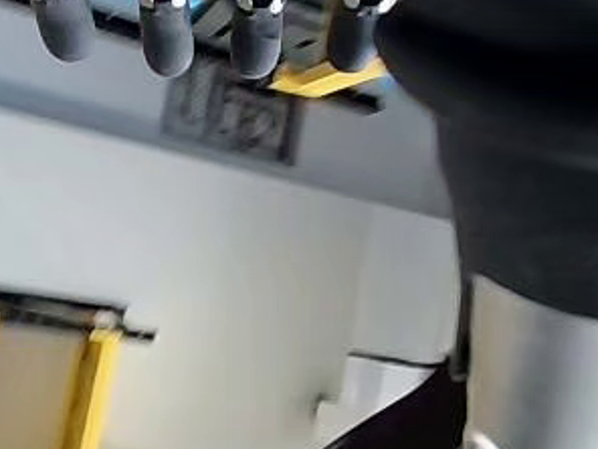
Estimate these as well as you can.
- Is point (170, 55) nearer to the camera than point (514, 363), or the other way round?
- Point (514, 363)
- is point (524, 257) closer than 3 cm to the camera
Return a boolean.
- False
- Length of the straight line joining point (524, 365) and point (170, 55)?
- 13.5 cm
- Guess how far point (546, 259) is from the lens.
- 6.7 cm
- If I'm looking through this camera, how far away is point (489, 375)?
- 8.3 cm
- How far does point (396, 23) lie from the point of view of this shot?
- 7.0 cm
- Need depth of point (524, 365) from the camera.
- 7.7 cm
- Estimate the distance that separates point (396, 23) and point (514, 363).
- 4.3 cm
